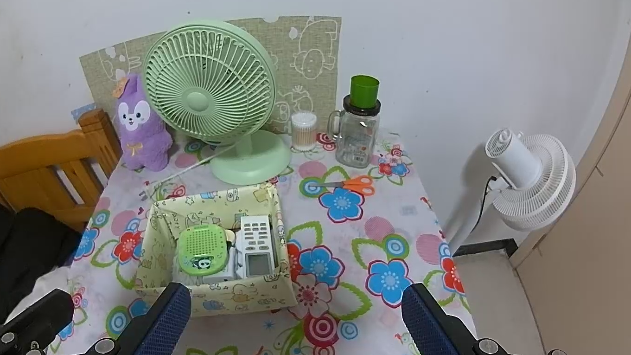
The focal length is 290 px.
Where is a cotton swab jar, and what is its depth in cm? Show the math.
Pixel: (303, 131)
Edges: (303, 111), (303, 151)
Span in pixels = 151 − 111 = 40 px
Actual span ≈ 9.0 cm
Depth = focal length × actual span / span in pixels = 290 × 9.0 / 40 = 65.2 cm
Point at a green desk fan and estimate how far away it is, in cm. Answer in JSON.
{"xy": [209, 86], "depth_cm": 35.7}
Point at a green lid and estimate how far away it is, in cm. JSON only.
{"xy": [364, 92], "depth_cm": 46.9}
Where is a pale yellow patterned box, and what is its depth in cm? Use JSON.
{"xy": [232, 299], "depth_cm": 33.9}
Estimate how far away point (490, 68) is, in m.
0.545
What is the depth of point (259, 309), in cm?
37.7
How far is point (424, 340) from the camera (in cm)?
8.8
